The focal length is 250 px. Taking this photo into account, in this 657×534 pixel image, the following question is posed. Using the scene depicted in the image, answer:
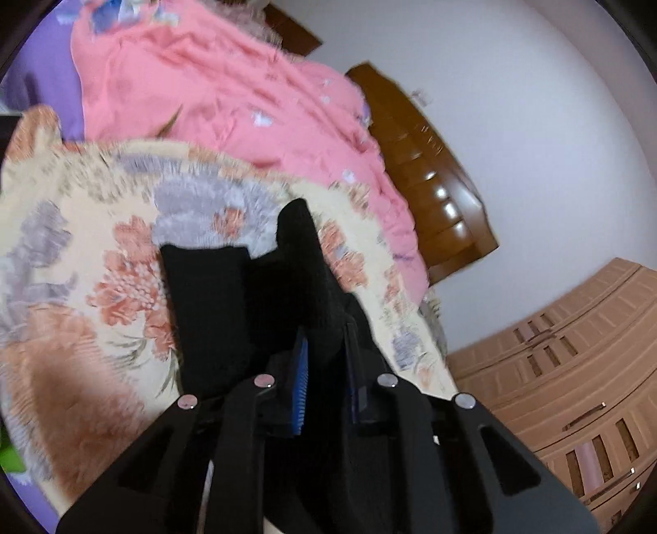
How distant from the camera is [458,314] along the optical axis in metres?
1.826

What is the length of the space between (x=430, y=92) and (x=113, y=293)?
7.563 ft

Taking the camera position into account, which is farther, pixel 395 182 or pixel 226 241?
pixel 395 182

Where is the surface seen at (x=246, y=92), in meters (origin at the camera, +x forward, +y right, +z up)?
(0.441, -0.182, 0.401)

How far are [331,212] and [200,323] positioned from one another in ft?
0.905

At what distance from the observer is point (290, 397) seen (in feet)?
0.221

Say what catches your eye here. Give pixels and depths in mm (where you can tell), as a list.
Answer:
- bedspread (103, 230)
- pink quilt (214, 90): 318 mm
- black pants (304, 263)

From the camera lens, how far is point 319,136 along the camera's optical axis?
70.9 cm

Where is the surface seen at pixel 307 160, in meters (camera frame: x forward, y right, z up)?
(0.552, -0.047, 0.259)

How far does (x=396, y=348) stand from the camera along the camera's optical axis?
1.196 feet

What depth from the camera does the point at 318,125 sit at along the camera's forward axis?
76.3 cm

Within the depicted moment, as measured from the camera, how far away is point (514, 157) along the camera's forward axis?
140.3 cm

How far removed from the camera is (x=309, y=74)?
1099 millimetres

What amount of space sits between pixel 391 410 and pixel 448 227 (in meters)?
1.785

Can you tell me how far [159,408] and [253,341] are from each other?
0.220 feet

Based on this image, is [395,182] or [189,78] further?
[395,182]

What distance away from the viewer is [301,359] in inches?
3.40

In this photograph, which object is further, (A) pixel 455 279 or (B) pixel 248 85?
(A) pixel 455 279
